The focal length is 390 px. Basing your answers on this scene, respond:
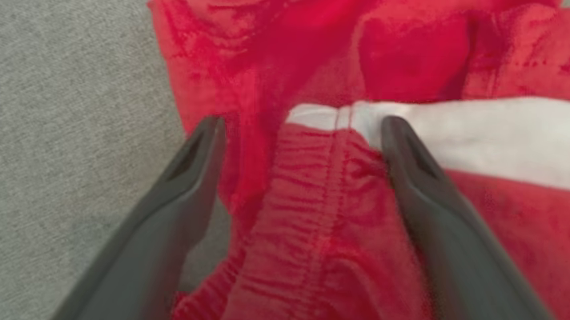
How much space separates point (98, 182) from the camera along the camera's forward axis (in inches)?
5.72

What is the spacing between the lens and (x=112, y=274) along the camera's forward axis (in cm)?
6.7

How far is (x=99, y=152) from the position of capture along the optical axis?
5.60 inches

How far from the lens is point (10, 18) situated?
13.1 cm

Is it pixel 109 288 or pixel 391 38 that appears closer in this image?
pixel 109 288

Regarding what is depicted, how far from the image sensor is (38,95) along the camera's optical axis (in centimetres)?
13.8

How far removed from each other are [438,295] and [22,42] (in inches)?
5.91

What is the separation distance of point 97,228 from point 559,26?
16.3cm

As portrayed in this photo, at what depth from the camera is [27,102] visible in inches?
5.45

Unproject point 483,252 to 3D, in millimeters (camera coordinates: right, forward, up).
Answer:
(32, 65, -15)

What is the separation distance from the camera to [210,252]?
0.14m

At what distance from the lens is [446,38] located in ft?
0.34

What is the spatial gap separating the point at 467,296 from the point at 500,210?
0.091 feet

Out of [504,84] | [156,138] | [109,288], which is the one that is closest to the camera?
[109,288]

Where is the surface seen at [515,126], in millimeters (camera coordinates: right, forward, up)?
(53, 87, 8)

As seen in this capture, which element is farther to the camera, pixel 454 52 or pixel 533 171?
pixel 454 52

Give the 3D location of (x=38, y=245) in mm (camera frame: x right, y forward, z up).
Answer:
(-93, 153, -32)

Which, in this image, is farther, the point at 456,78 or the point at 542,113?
the point at 456,78

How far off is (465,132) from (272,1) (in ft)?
0.20

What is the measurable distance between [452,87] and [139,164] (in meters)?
0.11

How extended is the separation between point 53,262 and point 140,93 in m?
0.07

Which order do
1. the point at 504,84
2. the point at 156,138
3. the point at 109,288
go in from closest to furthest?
the point at 109,288 < the point at 504,84 < the point at 156,138

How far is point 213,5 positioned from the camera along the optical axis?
10.2 cm
